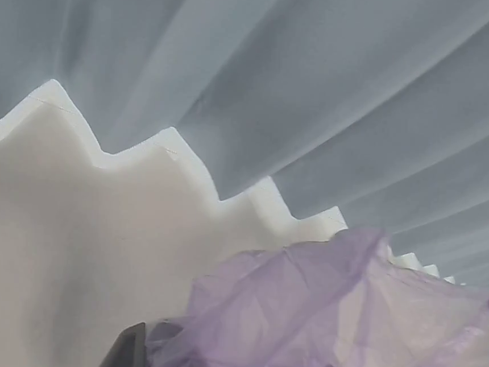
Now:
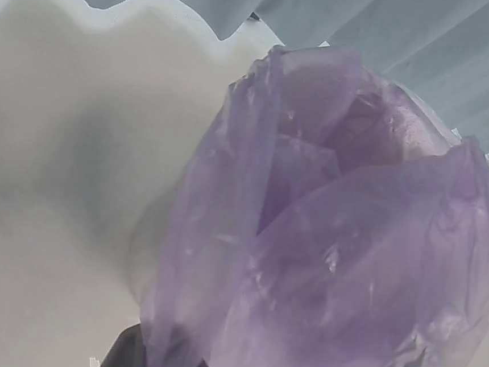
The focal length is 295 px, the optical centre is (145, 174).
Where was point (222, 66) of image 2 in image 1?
[218, 223]
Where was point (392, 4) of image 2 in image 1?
[405, 177]
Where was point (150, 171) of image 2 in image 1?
[122, 324]
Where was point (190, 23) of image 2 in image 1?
[199, 167]
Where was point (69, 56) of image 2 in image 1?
[72, 195]
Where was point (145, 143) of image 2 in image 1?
[123, 297]
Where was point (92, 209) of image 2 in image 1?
[61, 351]
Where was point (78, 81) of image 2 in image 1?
[75, 224]
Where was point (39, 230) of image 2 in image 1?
[11, 360]
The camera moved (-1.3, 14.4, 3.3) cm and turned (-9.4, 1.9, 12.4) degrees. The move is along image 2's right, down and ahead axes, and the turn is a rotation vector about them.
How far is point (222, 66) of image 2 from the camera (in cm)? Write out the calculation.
Same point in image 1: (218, 223)
Lens distortion: small
With the camera's turn undone = (218, 223) rotated by (9.4, -1.9, -12.4) degrees = (211, 159)
Parallax in y = 159 - 66 = 93 px
Pixels from centre = 159 - 174 = -15 px
Depth = (focal length × move down - pixels from centre × move ahead) / parallax = (295 × 14.4 - (-15) × 3.3) / 93 = (4248 - (-49.5)) / 93 = 4297.5 / 93 = 46.2 cm
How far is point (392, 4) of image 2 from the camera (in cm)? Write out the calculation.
Same point in image 1: (405, 177)
Lens distortion: too large to triangulate
Estimated depth ≈ 38.2 cm
